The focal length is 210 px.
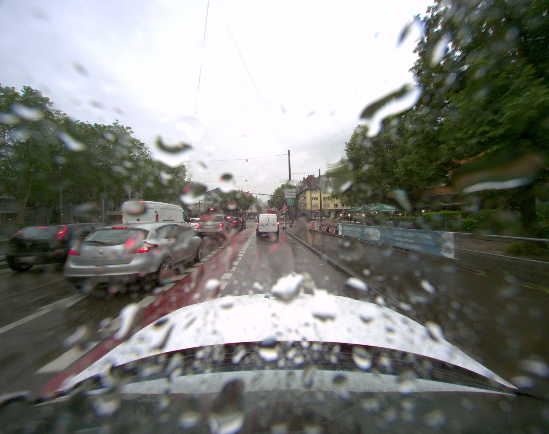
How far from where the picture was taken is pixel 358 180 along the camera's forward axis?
108 feet

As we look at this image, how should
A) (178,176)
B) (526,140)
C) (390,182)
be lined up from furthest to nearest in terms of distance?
(178,176) → (390,182) → (526,140)

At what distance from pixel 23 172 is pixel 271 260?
38.3 meters

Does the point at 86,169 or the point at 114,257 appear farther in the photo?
the point at 86,169

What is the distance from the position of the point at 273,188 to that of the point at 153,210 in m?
22.4

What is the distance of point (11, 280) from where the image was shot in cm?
531

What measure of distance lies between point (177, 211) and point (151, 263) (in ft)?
34.4

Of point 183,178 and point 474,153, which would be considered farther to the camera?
point 183,178

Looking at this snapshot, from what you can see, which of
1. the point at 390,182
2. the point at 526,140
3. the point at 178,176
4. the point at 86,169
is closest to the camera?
the point at 526,140

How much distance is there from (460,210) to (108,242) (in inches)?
1418

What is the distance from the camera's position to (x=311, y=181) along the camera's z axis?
31866mm

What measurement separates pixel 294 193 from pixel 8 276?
95.3ft

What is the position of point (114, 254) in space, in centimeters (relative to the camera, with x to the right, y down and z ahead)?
(-319, 75, 401)

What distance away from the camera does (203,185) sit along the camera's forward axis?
3430 centimetres

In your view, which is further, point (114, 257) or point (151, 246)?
point (151, 246)

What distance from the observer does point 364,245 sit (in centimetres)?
988

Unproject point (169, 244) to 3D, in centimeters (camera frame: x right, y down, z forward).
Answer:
(-259, 67, 490)

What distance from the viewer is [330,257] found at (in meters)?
7.20

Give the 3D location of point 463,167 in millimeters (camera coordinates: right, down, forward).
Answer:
(9023, -2309, 10012)

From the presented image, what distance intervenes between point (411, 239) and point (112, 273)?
8272 millimetres

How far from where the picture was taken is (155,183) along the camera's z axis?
59.1 meters

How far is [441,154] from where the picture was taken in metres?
9.14

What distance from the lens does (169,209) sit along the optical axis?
12.7 m
